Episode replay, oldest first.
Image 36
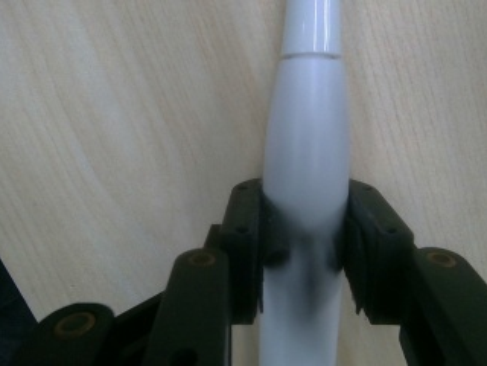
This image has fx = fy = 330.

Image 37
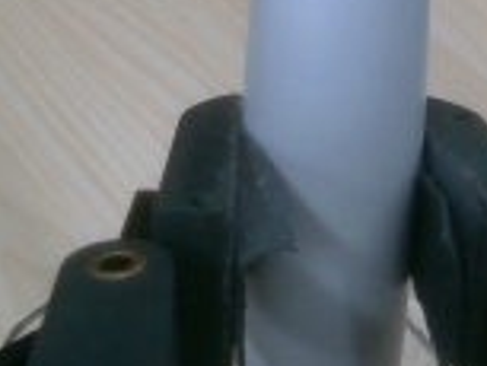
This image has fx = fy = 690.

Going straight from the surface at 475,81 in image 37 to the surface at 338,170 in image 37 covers 28 centimetres.
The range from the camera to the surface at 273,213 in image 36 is 9 centimetres.
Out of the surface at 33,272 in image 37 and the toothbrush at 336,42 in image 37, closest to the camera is the toothbrush at 336,42 in image 37.
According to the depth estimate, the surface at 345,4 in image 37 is 8 centimetres from the camera.
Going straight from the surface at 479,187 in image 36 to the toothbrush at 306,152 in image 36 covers 7 centimetres.
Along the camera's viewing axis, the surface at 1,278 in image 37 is 30 centimetres out.
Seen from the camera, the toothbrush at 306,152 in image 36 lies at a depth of 8 centimetres.
